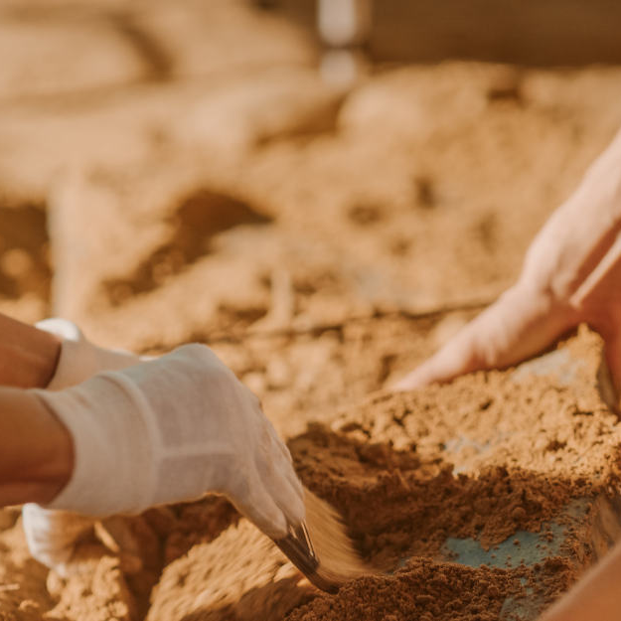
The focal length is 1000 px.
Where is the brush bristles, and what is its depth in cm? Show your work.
Pixel: (331, 543)
Opposite edges: (305, 490), (350, 580)
Size in the image = √((350 − 305)² + (580 − 490)²) = 101 px
True size ≈ 6.0 cm
Depth = focal length × true size / size in the image = 1000 × 6.0 / 101 = 59.4 cm
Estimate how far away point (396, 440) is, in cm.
67.7
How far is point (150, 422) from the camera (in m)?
0.502
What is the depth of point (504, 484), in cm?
60.5
